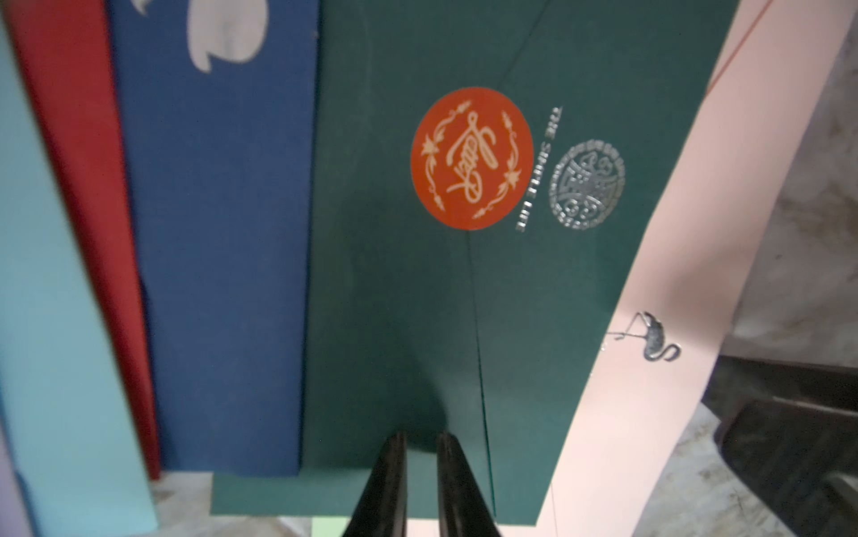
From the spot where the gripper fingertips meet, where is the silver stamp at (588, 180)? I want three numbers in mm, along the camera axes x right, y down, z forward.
(44, -75, -14)
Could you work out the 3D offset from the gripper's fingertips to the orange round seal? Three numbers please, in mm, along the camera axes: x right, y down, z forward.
(12, -80, -21)
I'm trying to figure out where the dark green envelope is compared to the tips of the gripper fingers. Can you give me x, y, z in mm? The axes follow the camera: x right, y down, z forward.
(-2, -48, -14)
